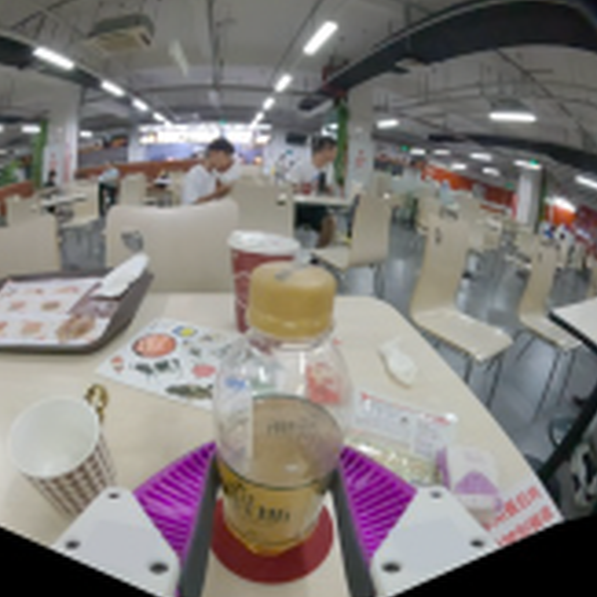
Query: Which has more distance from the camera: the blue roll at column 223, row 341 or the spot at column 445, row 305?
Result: Not in frame.
Query: Point to a white paper cup, then give the depth in m.
Result: column 64, row 459, 0.18 m
Query: how far away is the spot at column 243, row 576 from the chair at column 188, row 239
[m]
Result: 0.74 m.
